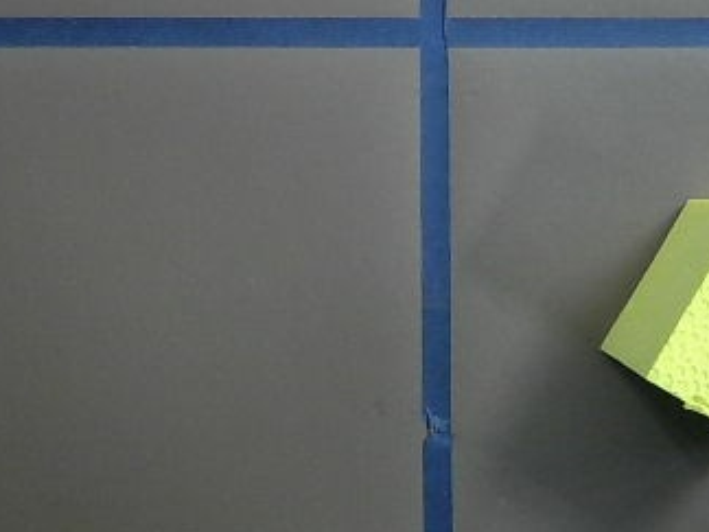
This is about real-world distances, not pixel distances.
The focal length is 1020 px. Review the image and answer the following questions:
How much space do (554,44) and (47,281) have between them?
188 millimetres

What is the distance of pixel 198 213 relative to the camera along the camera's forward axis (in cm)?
34.4

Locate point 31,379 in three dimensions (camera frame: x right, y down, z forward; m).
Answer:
(-0.107, 0.038, 0.347)

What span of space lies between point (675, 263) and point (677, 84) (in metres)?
0.066

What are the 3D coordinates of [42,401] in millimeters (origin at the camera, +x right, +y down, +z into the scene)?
(-104, 45, 348)

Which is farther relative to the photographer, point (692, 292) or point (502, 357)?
point (502, 357)

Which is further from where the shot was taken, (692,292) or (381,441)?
(381,441)

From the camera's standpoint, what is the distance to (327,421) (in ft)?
1.142

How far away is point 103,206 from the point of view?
0.344 meters

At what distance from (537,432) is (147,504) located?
134 millimetres

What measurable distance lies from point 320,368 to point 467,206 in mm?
74

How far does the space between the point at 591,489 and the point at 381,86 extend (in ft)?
0.510

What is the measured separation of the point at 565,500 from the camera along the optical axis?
1.146 ft

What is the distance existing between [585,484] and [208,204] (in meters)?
0.160

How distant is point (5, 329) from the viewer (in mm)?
346

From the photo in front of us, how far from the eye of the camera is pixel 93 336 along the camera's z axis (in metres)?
0.346

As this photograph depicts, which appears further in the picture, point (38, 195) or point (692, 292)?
point (38, 195)

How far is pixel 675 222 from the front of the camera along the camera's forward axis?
0.343 m

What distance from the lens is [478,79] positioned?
1.118 feet

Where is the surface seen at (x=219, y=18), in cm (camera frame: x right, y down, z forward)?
(-4.5, -8.3, 34.0)

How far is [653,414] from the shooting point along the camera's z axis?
348mm
